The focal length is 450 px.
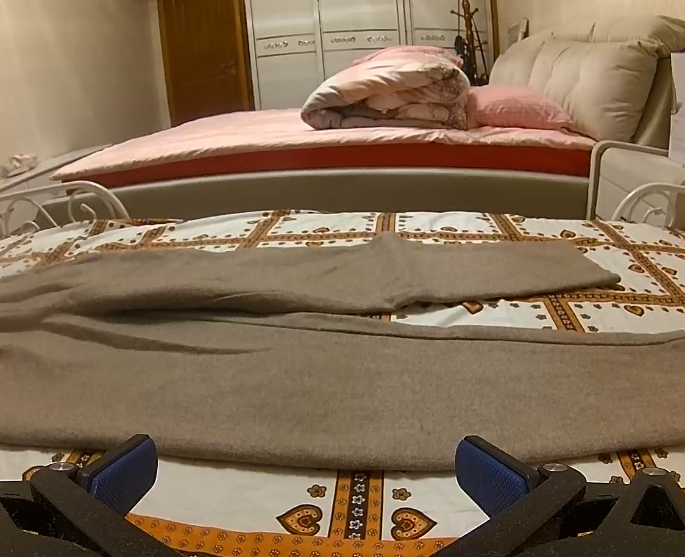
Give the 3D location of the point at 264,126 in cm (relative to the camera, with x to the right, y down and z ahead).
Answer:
(-27.3, -55.6, 157.3)

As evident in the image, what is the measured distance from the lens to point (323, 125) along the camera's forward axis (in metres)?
1.342

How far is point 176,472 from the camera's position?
0.280 m

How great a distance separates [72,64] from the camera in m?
2.723

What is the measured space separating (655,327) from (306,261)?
1.401 ft

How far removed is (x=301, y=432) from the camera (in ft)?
1.027

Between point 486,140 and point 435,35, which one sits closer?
point 486,140

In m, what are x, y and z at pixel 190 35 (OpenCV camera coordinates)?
(-1.394, -2.385, 3.752)

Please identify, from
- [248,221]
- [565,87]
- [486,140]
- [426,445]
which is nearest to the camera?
[426,445]

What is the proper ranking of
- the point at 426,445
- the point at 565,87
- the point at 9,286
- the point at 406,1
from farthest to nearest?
the point at 406,1, the point at 565,87, the point at 9,286, the point at 426,445

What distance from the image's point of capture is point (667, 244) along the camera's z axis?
2.166 ft

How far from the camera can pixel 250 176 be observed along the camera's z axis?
1.219m

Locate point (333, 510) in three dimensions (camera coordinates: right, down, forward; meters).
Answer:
(-0.004, 0.143, 0.255)

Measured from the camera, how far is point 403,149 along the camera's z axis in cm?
119.0

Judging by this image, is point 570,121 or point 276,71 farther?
point 276,71

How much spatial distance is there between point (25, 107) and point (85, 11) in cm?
111.4

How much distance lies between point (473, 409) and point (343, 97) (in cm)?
113.8

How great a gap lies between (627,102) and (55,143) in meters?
3.270

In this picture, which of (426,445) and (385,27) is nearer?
(426,445)

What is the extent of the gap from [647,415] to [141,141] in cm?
187.2

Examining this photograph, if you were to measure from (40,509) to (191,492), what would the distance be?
0.736 ft

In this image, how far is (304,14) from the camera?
10.940ft

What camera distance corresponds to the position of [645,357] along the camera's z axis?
37.1cm
